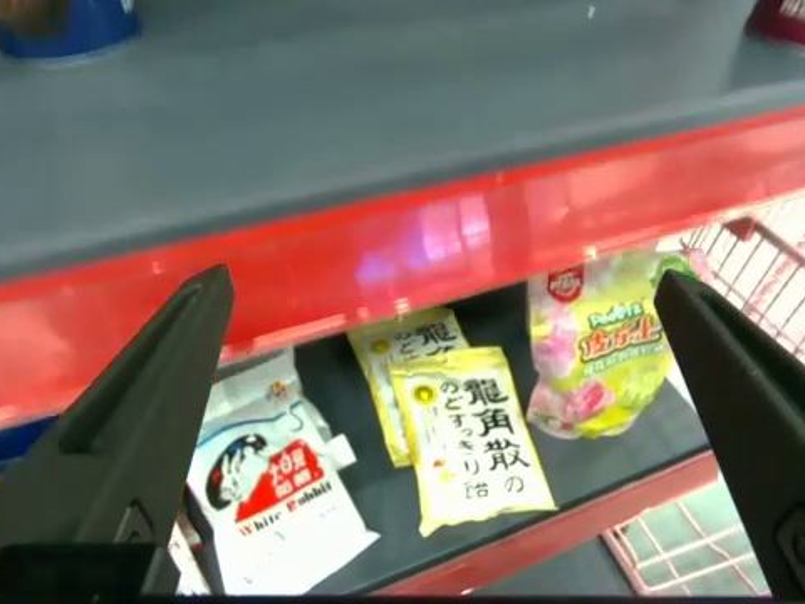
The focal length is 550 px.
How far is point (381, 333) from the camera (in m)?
0.646
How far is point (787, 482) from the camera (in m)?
0.084
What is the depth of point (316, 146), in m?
0.199
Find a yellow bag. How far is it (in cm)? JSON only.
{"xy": [480, 475], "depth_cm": 52.3}
